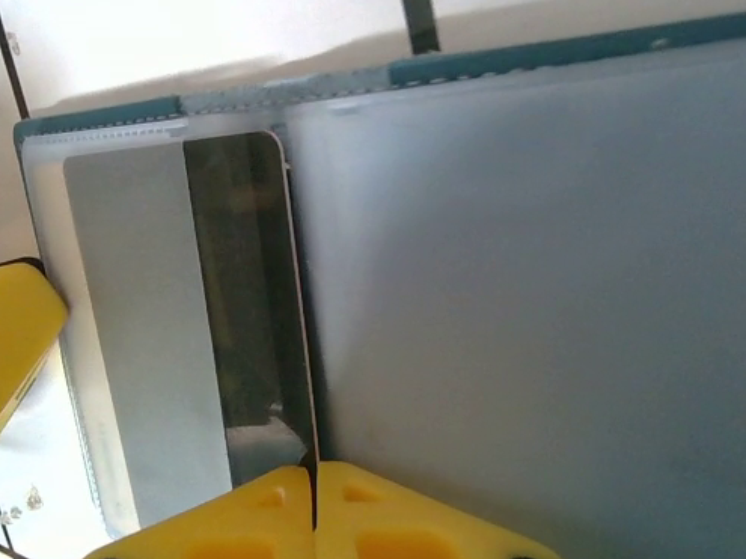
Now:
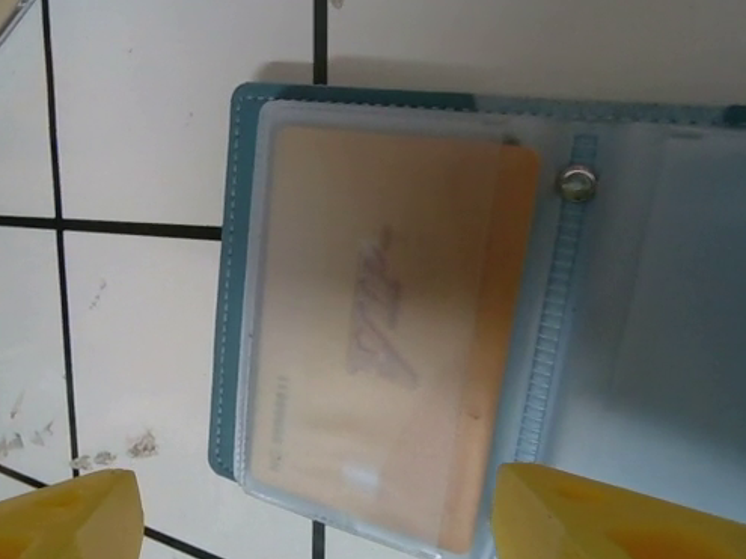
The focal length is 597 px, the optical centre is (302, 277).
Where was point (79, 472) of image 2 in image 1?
[5, 526]
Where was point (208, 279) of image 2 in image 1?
hidden
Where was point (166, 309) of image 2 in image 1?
hidden
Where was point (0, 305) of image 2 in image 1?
out of view
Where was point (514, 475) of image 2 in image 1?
on the gripper
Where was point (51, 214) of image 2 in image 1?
out of view
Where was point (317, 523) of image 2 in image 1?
out of view
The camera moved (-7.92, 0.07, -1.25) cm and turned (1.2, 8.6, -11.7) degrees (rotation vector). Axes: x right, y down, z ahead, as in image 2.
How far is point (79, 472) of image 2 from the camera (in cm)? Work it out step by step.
Match in image 1: (5, 526)
Lens distortion: small
With the camera's turn undone = (5, 526) rotated by (-1.2, -8.6, 11.7) degrees = (-172, 484)
Disparity in x = -172 - 79 = -251 px
Pixels from centre = -172 - 302 = -474 px
Depth = (focal length · move right - pixels from centre · move ahead) / disparity = (597 · (-7.92) - (-474) · (-1.25)) / (-251) = (-4728.24 - 592.5) / (-251) = -5320.74 / (-251) = 21.2 cm
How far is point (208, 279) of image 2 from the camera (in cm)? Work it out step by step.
Match in image 1: hidden, so can't triangulate
Depth ≈ 16.6 cm
